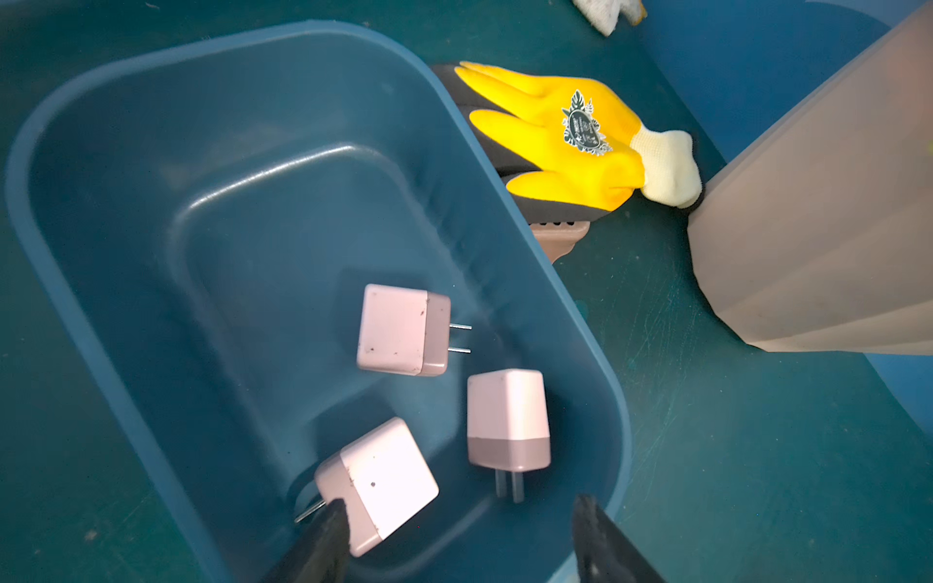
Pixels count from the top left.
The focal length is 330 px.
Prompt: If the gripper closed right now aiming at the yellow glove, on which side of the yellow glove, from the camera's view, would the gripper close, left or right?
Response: left

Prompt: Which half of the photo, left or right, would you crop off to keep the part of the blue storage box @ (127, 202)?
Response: right

